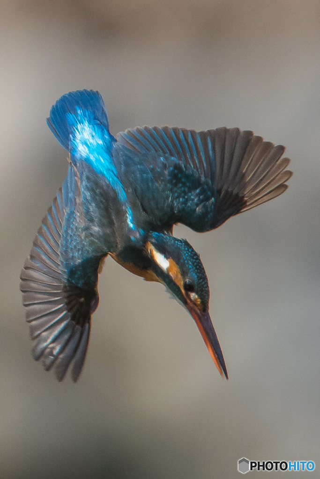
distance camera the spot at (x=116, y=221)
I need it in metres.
About 0.321 m from the camera.

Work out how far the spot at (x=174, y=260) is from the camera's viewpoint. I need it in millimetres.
Roughly 298 mm.

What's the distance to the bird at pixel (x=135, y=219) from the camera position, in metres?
0.320 m, roughly.

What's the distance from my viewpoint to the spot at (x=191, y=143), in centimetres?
It's roughly 35.2 cm from the lens.

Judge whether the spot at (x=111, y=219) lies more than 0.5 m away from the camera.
No

